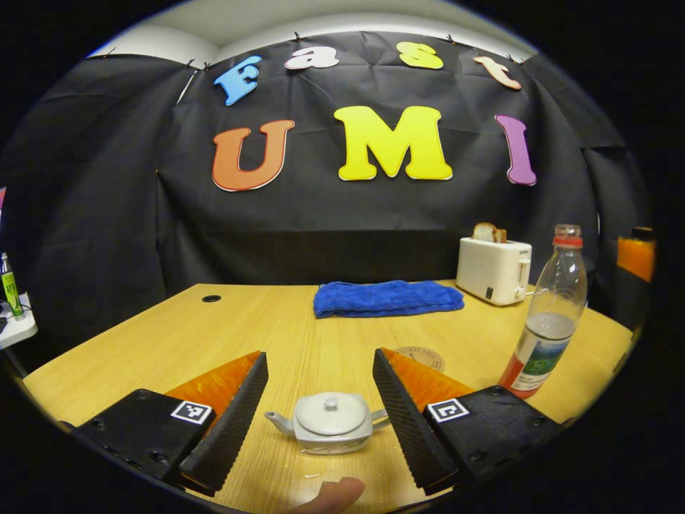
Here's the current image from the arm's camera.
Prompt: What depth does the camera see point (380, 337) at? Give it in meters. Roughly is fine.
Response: about 0.36 m

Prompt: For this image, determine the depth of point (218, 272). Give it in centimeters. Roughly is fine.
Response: about 67 cm

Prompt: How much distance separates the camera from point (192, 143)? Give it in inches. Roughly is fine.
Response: about 24 in

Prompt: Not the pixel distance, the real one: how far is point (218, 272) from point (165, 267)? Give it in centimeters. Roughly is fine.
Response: about 23 cm

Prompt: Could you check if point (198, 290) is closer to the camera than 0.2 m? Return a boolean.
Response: false

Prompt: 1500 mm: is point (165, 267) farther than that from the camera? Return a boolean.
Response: false

